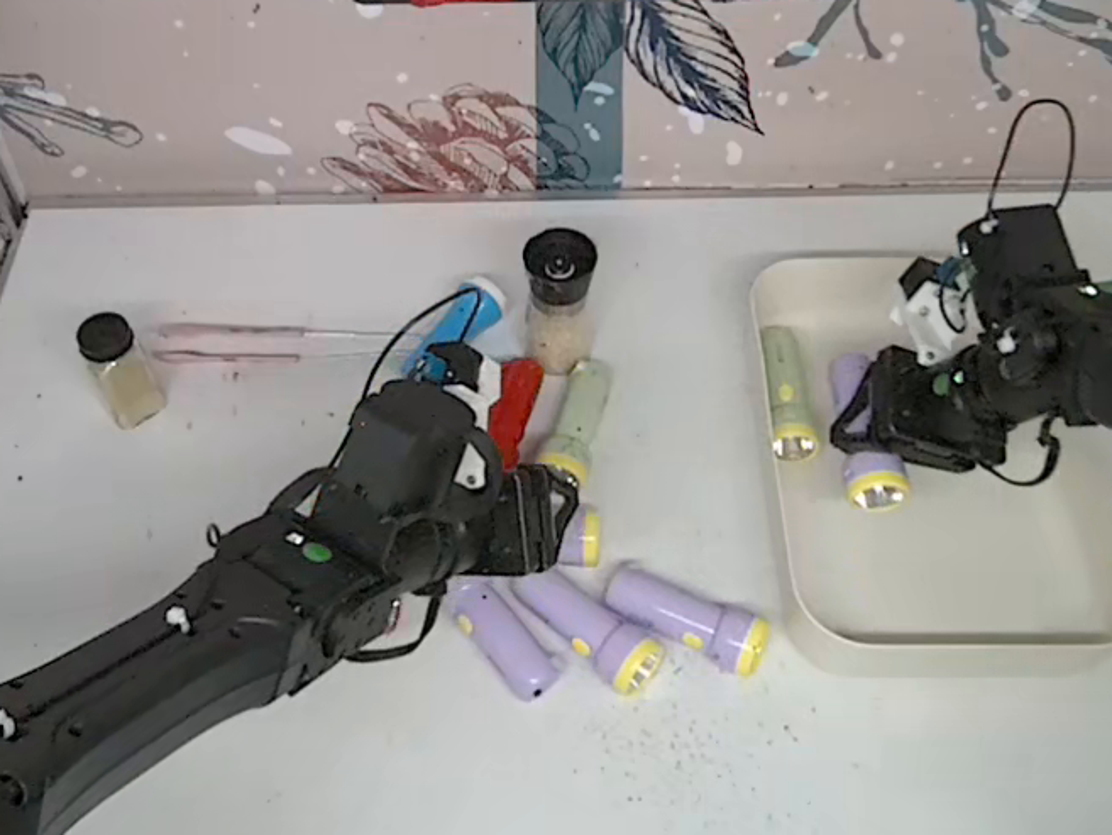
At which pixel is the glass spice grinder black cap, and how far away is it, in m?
(561, 263), 1.024 m
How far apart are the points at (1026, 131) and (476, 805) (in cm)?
58.3
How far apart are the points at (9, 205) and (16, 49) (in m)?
0.18
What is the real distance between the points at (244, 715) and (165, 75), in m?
0.73
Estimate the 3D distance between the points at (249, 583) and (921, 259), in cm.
54.3
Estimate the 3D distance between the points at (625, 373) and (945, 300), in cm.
31.7
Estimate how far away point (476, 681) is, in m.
0.92
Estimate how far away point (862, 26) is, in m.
1.14
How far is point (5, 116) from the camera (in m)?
1.20
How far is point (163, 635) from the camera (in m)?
0.55
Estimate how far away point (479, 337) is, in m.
1.12
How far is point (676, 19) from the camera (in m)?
1.14
